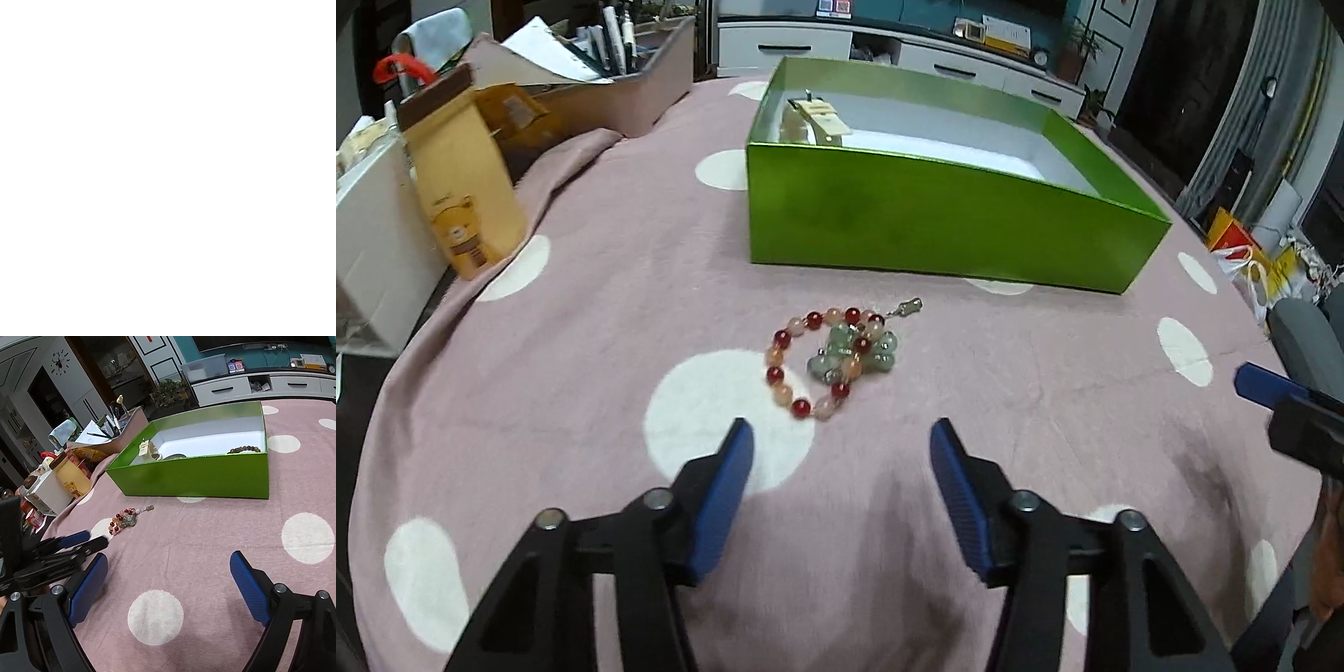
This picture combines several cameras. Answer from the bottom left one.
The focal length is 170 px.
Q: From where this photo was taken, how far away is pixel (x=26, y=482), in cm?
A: 38.6cm or so.
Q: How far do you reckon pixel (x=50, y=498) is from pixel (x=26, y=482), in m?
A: I'd say 0.103m.
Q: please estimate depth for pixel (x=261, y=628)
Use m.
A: Depth: 0.110m.
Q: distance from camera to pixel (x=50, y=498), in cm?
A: Approximately 42.5cm.
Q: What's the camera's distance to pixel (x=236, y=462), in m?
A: Approximately 0.181m.
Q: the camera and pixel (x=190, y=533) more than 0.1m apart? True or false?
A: True
